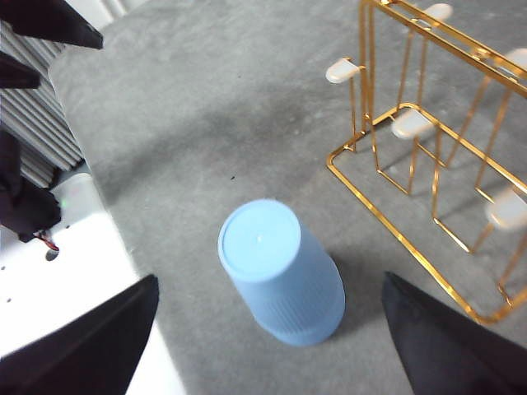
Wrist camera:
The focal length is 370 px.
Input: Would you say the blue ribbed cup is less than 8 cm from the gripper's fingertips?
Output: No
